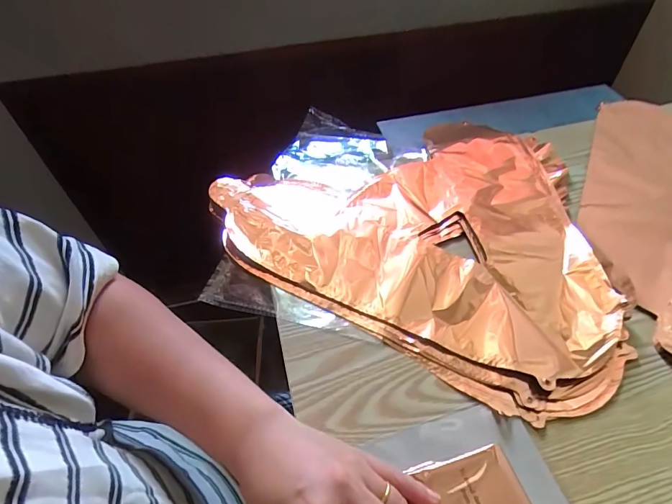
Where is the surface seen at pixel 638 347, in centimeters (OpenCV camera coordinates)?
(27.4, 8.6, 36.7)

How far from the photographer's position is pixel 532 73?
1133 millimetres

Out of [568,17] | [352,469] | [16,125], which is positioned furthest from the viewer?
[568,17]

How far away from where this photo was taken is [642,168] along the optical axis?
20.95 inches

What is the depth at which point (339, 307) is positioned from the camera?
39.2cm

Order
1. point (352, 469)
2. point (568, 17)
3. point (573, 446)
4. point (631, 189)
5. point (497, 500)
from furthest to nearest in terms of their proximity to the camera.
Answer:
point (568, 17) → point (631, 189) → point (573, 446) → point (497, 500) → point (352, 469)

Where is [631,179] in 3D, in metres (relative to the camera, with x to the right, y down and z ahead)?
(0.380, -0.093, 0.521)

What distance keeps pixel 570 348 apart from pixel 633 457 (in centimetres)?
9.0

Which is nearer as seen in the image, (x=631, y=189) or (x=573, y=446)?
(x=573, y=446)

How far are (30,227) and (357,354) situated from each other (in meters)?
0.271

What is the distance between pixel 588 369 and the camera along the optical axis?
34.7 centimetres

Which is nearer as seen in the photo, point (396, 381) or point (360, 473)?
point (360, 473)

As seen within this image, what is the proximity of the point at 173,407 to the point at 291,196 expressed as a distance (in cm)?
28.5

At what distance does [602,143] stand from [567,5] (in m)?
0.605

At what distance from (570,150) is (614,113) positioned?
0.451 ft

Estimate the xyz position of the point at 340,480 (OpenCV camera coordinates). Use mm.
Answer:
(3, 136, 241)

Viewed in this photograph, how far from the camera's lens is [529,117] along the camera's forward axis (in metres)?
0.657

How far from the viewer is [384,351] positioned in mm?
364

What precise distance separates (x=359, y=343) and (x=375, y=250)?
111 mm

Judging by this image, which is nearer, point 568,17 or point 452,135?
point 452,135

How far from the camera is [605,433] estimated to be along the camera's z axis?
320mm

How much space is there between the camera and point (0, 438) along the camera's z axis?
0.633 ft

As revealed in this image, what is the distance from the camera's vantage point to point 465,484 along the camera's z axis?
0.954 ft
